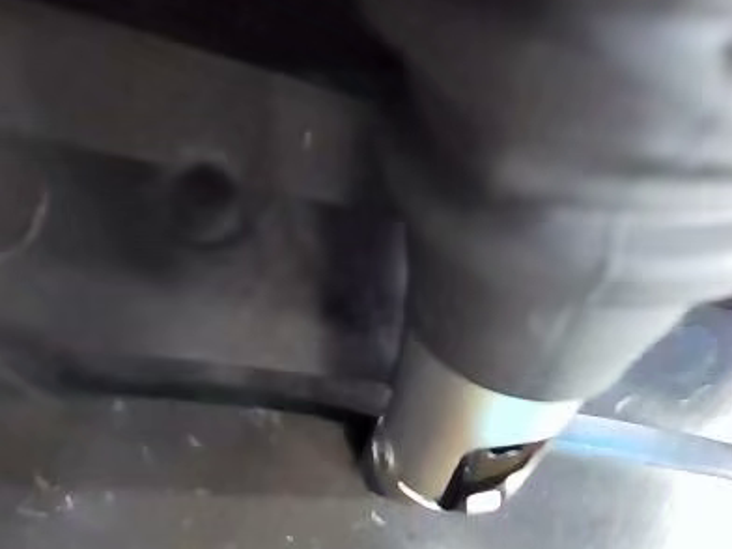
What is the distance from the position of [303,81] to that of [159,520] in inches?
3.87

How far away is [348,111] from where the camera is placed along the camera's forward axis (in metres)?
0.117

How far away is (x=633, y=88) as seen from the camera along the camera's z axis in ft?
0.213

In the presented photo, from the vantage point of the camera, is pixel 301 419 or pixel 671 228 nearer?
pixel 671 228

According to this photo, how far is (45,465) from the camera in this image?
119 mm

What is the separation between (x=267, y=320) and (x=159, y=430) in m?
0.034

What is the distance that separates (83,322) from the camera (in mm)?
119

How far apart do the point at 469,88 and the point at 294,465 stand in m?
0.086

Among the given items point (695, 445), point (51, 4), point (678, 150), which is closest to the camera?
point (678, 150)

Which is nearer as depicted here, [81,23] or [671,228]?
[671,228]

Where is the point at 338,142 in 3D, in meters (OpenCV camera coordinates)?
(-0.005, -0.027, 0.118)

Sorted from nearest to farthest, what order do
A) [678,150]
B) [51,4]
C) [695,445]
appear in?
[678,150] < [51,4] < [695,445]

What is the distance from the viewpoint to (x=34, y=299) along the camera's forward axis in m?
0.118

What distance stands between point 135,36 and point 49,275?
5.1 centimetres

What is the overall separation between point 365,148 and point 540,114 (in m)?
0.054

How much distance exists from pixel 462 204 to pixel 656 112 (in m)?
0.025

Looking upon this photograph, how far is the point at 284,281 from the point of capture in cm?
12.1

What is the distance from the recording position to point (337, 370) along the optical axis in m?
0.121

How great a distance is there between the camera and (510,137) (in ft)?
0.238

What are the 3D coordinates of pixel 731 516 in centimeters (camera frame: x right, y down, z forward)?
(10.8, 7.2, 16.1)

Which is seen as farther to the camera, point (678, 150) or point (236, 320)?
point (236, 320)

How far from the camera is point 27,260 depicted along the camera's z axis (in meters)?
0.117

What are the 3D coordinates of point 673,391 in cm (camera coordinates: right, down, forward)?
(8.1, 3.1, 14.6)
